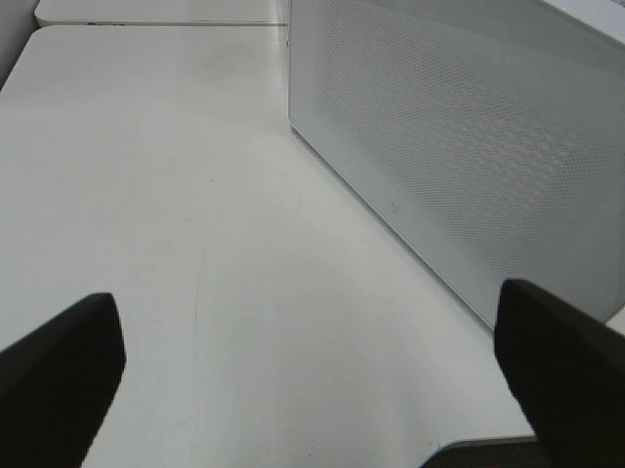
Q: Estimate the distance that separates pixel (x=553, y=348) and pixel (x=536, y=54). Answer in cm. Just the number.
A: 21.1
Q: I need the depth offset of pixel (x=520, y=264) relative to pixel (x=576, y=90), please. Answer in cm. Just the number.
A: 8.2
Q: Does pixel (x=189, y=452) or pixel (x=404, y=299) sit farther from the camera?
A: pixel (x=404, y=299)
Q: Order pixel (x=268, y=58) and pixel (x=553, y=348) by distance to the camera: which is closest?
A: pixel (x=553, y=348)
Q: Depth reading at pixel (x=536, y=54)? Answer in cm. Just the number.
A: 26.1
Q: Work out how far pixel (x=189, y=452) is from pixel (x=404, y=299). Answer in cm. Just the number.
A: 20.1
